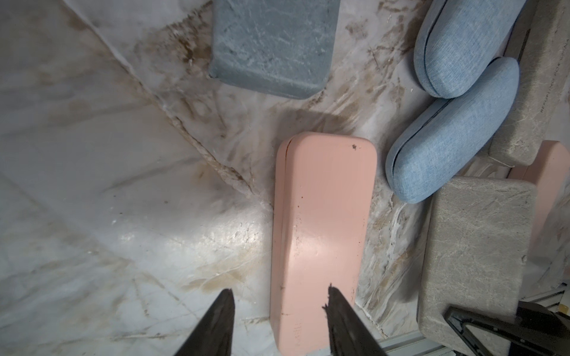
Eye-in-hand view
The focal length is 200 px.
left or right the long pink case at (321, 230)	right
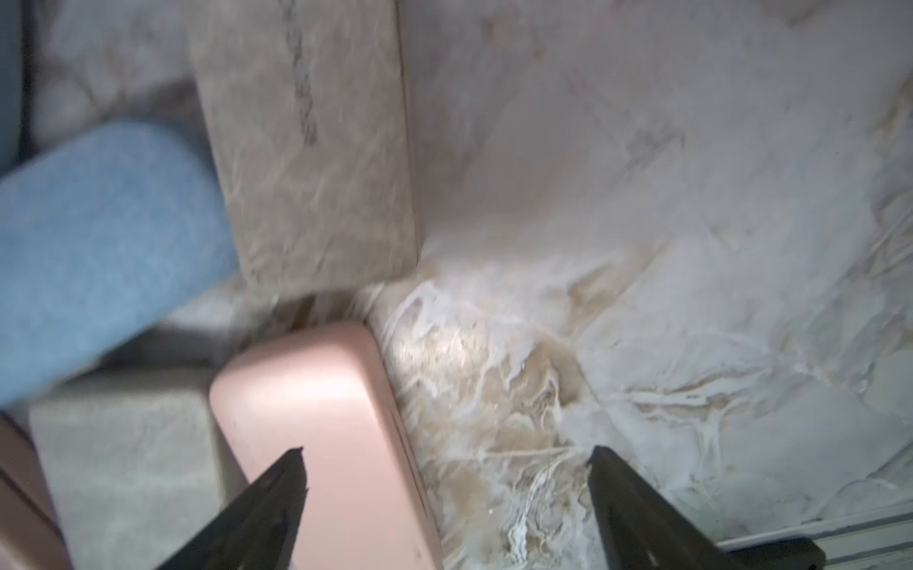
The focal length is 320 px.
left or right the pink case at (316, 433)	left
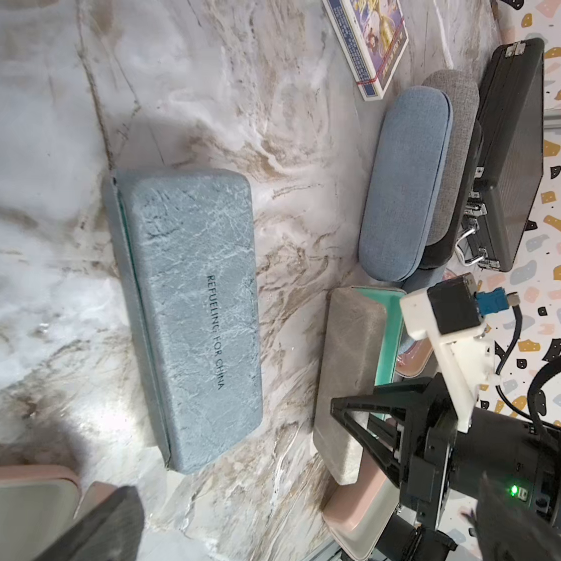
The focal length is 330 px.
left or right the small card box at (369, 42)	right
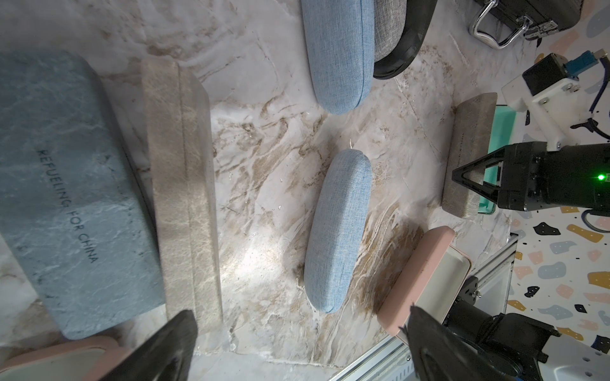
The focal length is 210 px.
left or right the grey-blue case at (66, 181)	left
